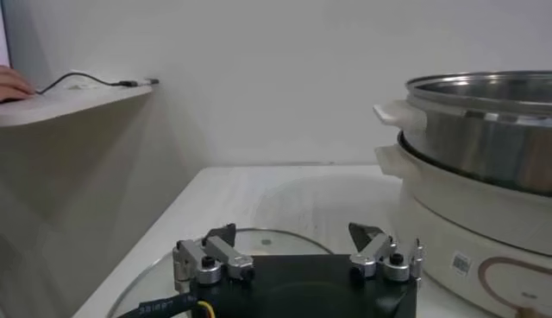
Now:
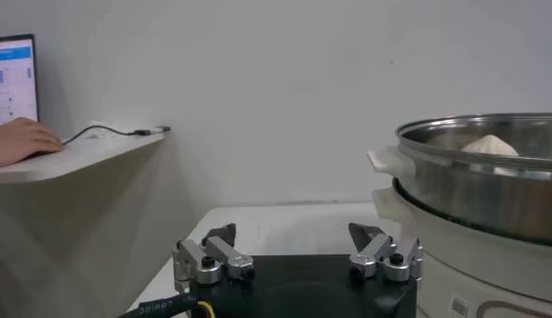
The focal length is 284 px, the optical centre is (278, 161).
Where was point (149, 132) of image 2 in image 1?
[136, 84]
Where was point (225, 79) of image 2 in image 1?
[218, 28]
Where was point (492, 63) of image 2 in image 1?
[507, 19]
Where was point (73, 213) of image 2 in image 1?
[58, 169]
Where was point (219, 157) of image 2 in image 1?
[211, 114]
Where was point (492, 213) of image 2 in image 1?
[509, 166]
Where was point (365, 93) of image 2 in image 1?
[368, 48]
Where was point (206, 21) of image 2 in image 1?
out of view
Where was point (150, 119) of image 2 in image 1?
[135, 71]
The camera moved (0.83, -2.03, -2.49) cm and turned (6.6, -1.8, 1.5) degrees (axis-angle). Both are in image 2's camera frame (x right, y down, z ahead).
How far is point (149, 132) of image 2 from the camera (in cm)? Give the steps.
In image 1: (136, 84)
Lens distortion: small
Without the rotation = (136, 84) rotated by (-6.6, 1.8, -1.5) degrees = (149, 123)
Parallax in y = 123 - 132 = -9 px, too small to triangulate
Estimated depth ≈ 67.4 cm
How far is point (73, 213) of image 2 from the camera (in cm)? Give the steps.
In image 1: (58, 169)
Lens distortion: small
Without the rotation = (58, 169) rotated by (-6.6, 1.8, -1.5) degrees = (70, 207)
Parallax in y = 207 - 213 = -6 px, too small to triangulate
Estimated depth ≈ 82.3 cm
